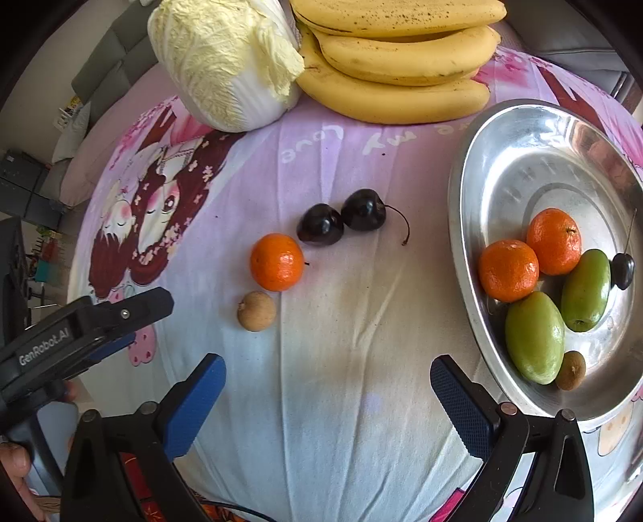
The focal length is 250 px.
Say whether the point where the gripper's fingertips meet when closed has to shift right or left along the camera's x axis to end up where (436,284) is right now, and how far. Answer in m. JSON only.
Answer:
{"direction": "right", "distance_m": 0.070}

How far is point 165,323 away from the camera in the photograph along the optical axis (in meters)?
0.211

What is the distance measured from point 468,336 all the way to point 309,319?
10.8cm

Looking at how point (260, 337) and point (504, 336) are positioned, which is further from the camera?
point (260, 337)

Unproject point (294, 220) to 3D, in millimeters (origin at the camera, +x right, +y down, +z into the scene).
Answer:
(-24, -48, 185)

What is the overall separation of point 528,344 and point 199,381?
16.1 cm

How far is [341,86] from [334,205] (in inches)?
4.23

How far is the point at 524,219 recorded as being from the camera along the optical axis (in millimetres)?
134

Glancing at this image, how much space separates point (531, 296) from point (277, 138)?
24.3 centimetres

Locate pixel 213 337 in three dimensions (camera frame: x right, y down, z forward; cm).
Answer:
(-9.5, 4.6, 19.0)

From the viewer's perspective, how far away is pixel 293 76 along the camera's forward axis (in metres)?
0.125

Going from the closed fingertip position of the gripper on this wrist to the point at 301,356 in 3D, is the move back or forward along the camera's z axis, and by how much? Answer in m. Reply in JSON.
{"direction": "forward", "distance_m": 0.037}

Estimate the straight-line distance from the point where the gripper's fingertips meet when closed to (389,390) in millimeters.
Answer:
53

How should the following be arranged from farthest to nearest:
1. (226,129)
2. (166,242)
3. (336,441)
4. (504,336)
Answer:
(166,242) → (226,129) → (336,441) → (504,336)

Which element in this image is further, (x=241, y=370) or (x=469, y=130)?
(x=241, y=370)

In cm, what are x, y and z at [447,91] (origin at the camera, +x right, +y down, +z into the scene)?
(10.3, -16.1, 14.2)

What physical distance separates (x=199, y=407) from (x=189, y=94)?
0.754 ft

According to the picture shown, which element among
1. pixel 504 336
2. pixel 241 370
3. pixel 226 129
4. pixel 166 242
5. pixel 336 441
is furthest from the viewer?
pixel 166 242

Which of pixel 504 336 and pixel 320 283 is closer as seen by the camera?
pixel 504 336

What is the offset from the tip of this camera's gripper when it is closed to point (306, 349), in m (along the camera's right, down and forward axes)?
(-0.014, 0.010, 0.036)

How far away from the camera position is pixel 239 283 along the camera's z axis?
19.1 cm

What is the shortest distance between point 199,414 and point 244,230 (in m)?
0.156

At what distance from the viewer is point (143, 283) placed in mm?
235

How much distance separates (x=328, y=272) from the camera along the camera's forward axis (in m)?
0.171

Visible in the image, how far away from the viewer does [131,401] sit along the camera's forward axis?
0.715ft

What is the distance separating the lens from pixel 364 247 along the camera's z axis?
16.6 cm

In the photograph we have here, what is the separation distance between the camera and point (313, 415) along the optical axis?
0.154 meters
